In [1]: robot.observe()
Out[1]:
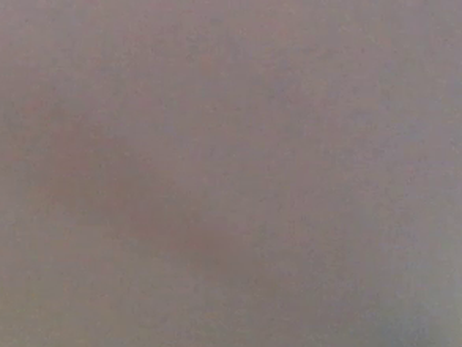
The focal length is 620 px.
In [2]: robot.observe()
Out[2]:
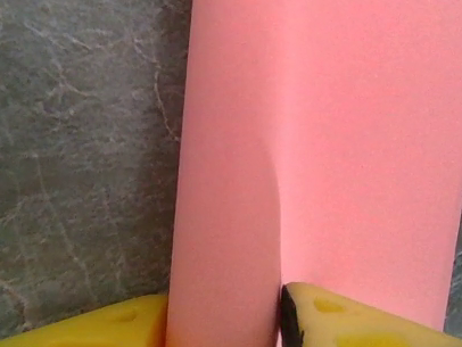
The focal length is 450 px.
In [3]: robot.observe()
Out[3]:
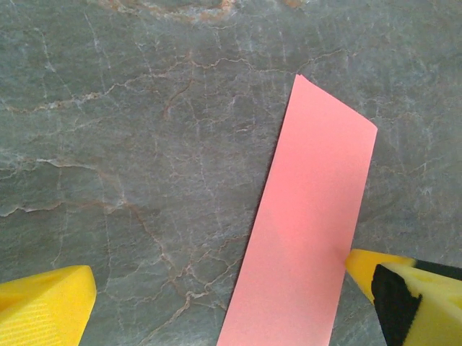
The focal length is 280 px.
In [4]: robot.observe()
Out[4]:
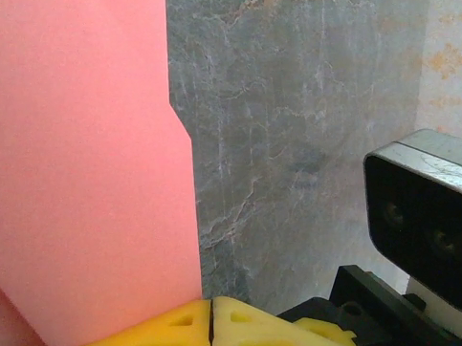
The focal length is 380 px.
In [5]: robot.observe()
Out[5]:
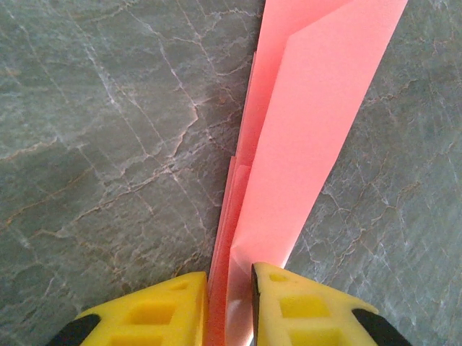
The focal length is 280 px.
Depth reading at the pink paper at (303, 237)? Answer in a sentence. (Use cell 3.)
Measured from the camera, the pink paper at (303, 237) is 8.3 inches away.
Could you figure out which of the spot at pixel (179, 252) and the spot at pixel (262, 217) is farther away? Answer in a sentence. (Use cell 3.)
From the camera's viewpoint, the farther of the spot at pixel (179, 252) and the spot at pixel (262, 217) is the spot at pixel (262, 217).
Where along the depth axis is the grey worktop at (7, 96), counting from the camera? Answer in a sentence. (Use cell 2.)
The camera depth at the grey worktop at (7, 96) is 3.0 inches.
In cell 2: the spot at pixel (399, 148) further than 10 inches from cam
Nope.
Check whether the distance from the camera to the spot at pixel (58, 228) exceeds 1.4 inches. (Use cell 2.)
Yep.
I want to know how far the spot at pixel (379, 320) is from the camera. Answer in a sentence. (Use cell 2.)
The distance from the camera to the spot at pixel (379, 320) is 3.0 inches.
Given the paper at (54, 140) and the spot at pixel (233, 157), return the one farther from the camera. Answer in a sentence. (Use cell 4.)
Given the paper at (54, 140) and the spot at pixel (233, 157), the farther one from the lens is the spot at pixel (233, 157).
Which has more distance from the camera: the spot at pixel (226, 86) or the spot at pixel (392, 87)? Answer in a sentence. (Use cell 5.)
Of the pair the spot at pixel (392, 87) and the spot at pixel (226, 86), the one farther out is the spot at pixel (392, 87).
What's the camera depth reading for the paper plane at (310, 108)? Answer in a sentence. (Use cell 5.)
The z-distance from the camera to the paper plane at (310, 108) is 4.3 inches.
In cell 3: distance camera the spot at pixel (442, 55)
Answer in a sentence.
The spot at pixel (442, 55) lies at roughly 14.6 inches from the camera.
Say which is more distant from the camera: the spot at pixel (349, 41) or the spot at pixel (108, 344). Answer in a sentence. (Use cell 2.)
Of the spot at pixel (349, 41) and the spot at pixel (108, 344), the camera is farther from the spot at pixel (349, 41).
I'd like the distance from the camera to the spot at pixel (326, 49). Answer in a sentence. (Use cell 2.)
The camera depth at the spot at pixel (326, 49) is 3.9 inches.
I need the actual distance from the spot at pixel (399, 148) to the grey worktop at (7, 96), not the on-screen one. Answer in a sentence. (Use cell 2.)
The 3D distance between the spot at pixel (399, 148) and the grey worktop at (7, 96) comes to 3.5 inches.
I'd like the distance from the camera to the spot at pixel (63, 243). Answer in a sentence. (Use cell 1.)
The spot at pixel (63, 243) has a depth from the camera of 3.8 inches.
